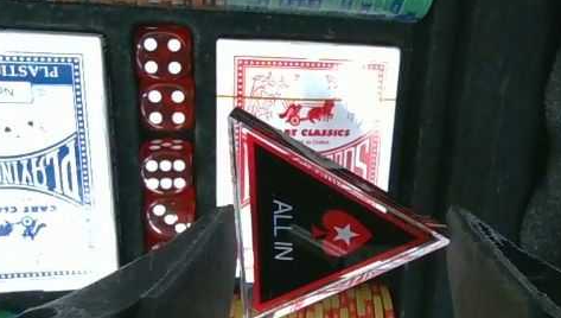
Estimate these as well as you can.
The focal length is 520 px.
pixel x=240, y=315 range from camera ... 0.074 metres.
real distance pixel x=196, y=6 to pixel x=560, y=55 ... 0.120 metres.
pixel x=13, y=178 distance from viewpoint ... 0.182 metres.
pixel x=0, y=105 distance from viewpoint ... 0.175 metres.
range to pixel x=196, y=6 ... 0.169 metres.
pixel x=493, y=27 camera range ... 0.160 metres.
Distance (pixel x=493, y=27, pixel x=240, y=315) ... 0.131 metres.
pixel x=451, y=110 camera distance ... 0.177 metres.
